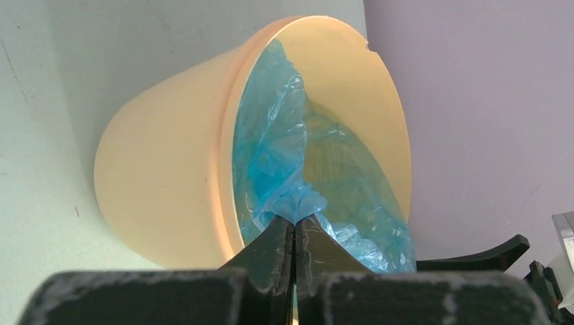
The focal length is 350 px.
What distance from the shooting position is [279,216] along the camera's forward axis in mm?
122

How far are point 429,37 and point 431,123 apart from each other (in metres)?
0.189

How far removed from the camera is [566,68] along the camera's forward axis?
61.6cm

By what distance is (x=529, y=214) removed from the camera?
693 millimetres

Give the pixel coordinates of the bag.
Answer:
(277, 143)

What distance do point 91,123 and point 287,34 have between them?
0.241 meters

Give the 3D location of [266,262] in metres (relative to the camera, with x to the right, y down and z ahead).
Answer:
(-0.005, 0.023, 0.082)

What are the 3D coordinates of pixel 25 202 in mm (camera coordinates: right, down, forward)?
(-236, 36, 324)

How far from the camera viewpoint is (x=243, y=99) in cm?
21.5

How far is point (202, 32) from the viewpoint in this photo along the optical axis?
1.538 feet

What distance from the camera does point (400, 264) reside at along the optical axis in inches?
12.35

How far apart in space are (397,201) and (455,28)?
0.554 meters

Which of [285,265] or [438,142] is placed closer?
[285,265]

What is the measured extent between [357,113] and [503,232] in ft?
1.879

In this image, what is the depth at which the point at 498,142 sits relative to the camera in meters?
0.709

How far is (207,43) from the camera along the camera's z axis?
1.560ft

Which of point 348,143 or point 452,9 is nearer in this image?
point 348,143

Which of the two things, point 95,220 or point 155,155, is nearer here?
point 155,155
